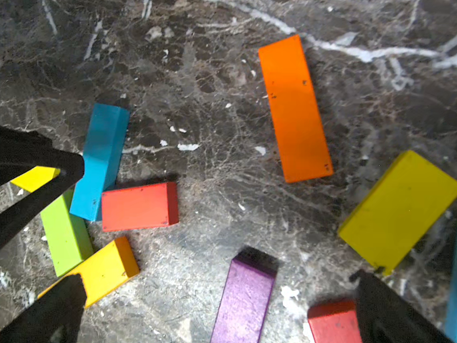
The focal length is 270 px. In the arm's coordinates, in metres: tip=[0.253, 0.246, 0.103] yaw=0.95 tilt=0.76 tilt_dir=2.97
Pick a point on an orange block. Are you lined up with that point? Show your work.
Orange block: pixel (305, 160)
Where the gripper would land if it went straight down: (270, 244)
Gap right in the image ≈ 0.027 m
Gap up in the image ≈ 0.050 m
Image right, in the arm's axes = (cos(yaw), sin(yaw)) = (cos(0.95), sin(0.95)) = (0.582, 0.813)
Image up, in the arm's axes = (-sin(yaw), cos(yaw)) = (-0.813, 0.582)
Move = gap right × image right + gap up × image up = 0.027 × (0.582, 0.813) + 0.050 × (-0.813, 0.582) = (-0.025, 0.051) m
Goal = tip + move = (0.253, 0.246) + (-0.025, 0.051) = (0.228, 0.297) m
Distance to move = √((-0.025)² + 0.051²) = 0.057 m
Lined up (within 0.02 m)? 0.057 ≥ 0.02, so no
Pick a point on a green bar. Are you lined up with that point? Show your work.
Green bar: pixel (68, 239)
Where the gripper would land if it went straight down: (270, 244)
Gap right in the image ≈ -0.165 m
Gap up in the image ≈ -0.005 m
Image right, in the arm's axes = (cos(yaw), sin(yaw)) = (cos(0.95), sin(0.95)) = (0.582, 0.813)
Image up, in the arm's axes = (-sin(yaw), cos(yaw)) = (-0.813, 0.582)
Move = gap right × image right + gap up × image up = -0.165 × (0.582, 0.813) + (-0.005) × (-0.813, 0.582) = (-0.092, -0.137) m
Goal = tip + move = (0.253, 0.246) + (-0.092, -0.137) = (0.161, 0.109) m
Distance to move = √((-0.092)² + (-0.137)²) = 0.165 m
Lined up (within 0.02 m)? 0.165 ≥ 0.02, so no
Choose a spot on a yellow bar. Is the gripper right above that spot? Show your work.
Yellow bar: pixel (415, 192)
Where the gripper would land if it went straight down: (270, 244)
Gap right in the image ≈ 0.082 m
Gap up in the image ≈ 0.033 m
Image right, in the arm's axes = (cos(yaw), sin(yaw)) = (cos(0.95), sin(0.95)) = (0.582, 0.813)
Image up, in the arm's axes = (-sin(yaw), cos(yaw)) = (-0.813, 0.582)
Move = gap right × image right + gap up × image up = 0.082 × (0.582, 0.813) + 0.033 × (-0.813, 0.582) = (0.021, 0.086) m
Goal = tip + move = (0.253, 0.246) + (0.021, 0.086) = (0.274, 0.332) m
Distance to move = √(0.021² + 0.086²) = 0.089 m
Lined up (within 0.02 m)? 0.089 ≥ 0.02, so no
